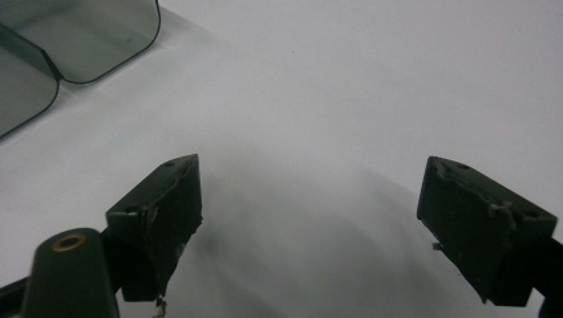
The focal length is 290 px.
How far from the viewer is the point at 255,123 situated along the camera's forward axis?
0.14m

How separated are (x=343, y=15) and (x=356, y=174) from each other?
137 mm

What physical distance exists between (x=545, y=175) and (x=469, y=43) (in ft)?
0.38

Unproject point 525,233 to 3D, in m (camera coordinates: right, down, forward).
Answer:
(0.053, 0.016, 0.062)

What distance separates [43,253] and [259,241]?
0.07m

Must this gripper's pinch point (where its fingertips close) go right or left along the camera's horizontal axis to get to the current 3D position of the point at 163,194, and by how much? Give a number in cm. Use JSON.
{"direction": "left", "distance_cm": 3.7}

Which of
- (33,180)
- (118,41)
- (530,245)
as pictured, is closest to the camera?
(530,245)

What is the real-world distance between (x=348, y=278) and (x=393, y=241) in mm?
27

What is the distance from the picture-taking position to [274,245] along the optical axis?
11.3 centimetres

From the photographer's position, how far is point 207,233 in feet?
0.37

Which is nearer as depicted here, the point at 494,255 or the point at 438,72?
the point at 494,255

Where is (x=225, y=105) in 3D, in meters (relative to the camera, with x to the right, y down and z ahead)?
(-0.029, -0.027, 0.148)

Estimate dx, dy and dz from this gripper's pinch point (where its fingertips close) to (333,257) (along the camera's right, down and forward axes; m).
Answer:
(0.012, 0.033, 0.002)

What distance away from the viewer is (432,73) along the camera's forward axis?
18.9 centimetres

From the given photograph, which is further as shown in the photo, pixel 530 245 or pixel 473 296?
pixel 473 296

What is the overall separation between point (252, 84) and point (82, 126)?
0.277 feet

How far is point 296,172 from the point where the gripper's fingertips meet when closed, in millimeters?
20

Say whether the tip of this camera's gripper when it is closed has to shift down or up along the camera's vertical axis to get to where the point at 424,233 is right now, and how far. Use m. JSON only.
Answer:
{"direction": "down", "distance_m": 0.026}

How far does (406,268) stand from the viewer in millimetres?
116

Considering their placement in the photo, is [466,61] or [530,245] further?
[466,61]

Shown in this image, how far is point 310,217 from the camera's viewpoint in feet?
0.40

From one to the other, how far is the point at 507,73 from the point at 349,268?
0.19 meters

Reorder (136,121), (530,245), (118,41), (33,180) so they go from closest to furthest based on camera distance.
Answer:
(530,245) < (33,180) < (136,121) < (118,41)

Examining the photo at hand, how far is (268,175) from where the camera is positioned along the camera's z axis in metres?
0.13

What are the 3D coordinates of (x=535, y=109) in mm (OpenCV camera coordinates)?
(164, -32, 185)

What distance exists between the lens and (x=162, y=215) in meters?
0.07

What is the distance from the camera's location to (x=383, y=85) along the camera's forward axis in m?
0.17
